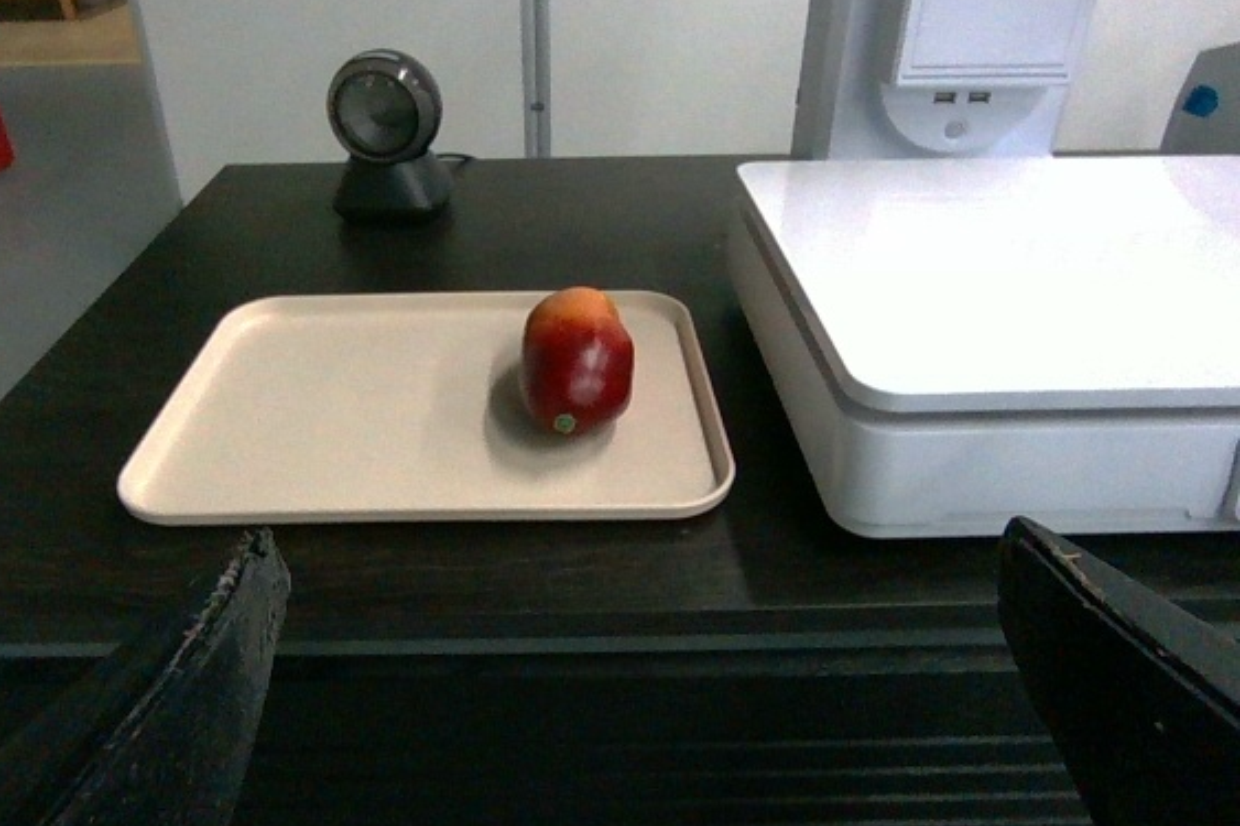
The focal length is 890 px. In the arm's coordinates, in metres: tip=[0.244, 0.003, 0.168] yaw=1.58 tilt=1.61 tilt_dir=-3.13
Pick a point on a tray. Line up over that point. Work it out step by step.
Tray: at (322, 406)
Where the gripper would land: below the picture
Gap right in the picture: about -0.139 m
Gap up in the picture: about 0.350 m
Picture right, in the arm's axes = (cos(yaw), sin(yaw)) = (cos(1.58), sin(1.58)) = (-0.009, 1.000)
Picture up, in the arm's axes = (-sin(yaw), cos(yaw)) = (-1.000, -0.009)
Move = gap right * picture right + gap up * picture up = -0.139 * (-0.009, 1.000) + 0.350 * (-1.000, -0.009) = (-0.349, -0.142) m
Target = tip + move = (0.244, 0.003) + (-0.349, -0.142) = (-0.105, -0.139) m
Distance to move = sqrt((-0.349)^2 + (-0.142)^2) = 0.377 m
Lined up before the move (within 0.02 m)? 0.377 >= 0.02, so no
